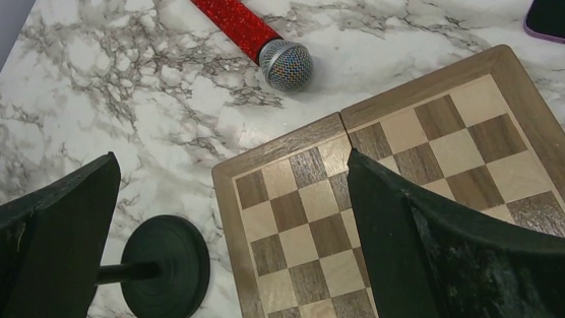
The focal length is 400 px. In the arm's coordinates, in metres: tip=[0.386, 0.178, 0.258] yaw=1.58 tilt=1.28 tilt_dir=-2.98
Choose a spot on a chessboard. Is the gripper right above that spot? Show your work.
Chessboard: at (419, 165)
Going straight down, the gripper lands at: (367, 219)
Error right in the picture ≈ 0.050 m
Error up in the picture ≈ 0.038 m
Picture right, in the arm's axes = (cos(yaw), sin(yaw)) = (cos(1.58), sin(1.58)) = (-0.009, 1.000)
Picture up, in the arm's axes = (-sin(yaw), cos(yaw)) = (-1.000, -0.009)
Move = error right × picture right + error up × picture up = 0.050 × (-0.009, 1.000) + 0.038 × (-1.000, -0.009) = (-0.038, 0.050) m
Goal = tip + move = (0.386, 0.178) + (-0.038, 0.050) = (0.348, 0.228) m
Distance to move = √((-0.038)² + 0.050²) = 0.063 m
Lined up (within 0.02 m)? 0.063 ≥ 0.02, so no
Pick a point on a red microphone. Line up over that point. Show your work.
Red microphone: at (241, 26)
Going straight down, the gripper lands at: (367, 219)
Error right in the picture ≈ -0.100 m
Error up in the picture ≈ 0.200 m
Picture right, in the arm's axes = (cos(yaw), sin(yaw)) = (cos(1.58), sin(1.58)) = (-0.009, 1.000)
Picture up, in the arm's axes = (-sin(yaw), cos(yaw)) = (-1.000, -0.009)
Move = error right × picture right + error up × picture up = -0.100 × (-0.009, 1.000) + 0.200 × (-1.000, -0.009) = (-0.199, -0.102) m
Goal = tip + move = (0.386, 0.178) + (-0.199, -0.102) = (0.187, 0.076) m
Distance to move = √((-0.199)² + (-0.102)²) = 0.224 m
Lined up already (within 0.02 m)? 0.224 ≥ 0.02, so no
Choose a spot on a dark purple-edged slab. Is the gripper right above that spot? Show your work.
Dark purple-edged slab: at (553, 1)
Going straight down, the gripper lands at: (367, 219)
Error right in the picture ≈ 0.170 m
Error up in the picture ≈ 0.160 m
Picture right, in the arm's axes = (cos(yaw), sin(yaw)) = (cos(1.58), sin(1.58)) = (-0.009, 1.000)
Picture up, in the arm's axes = (-sin(yaw), cos(yaw)) = (-1.000, -0.009)
Move = error right × picture right + error up × picture up = 0.170 × (-0.009, 1.000) + 0.160 × (-1.000, -0.009) = (-0.162, 0.169) m
Goal = tip + move = (0.386, 0.178) + (-0.162, 0.169) = (0.224, 0.347) m
Distance to move = √((-0.162)² + 0.169²) = 0.234 m
Lined up (within 0.02 m)? 0.234 ≥ 0.02, so no
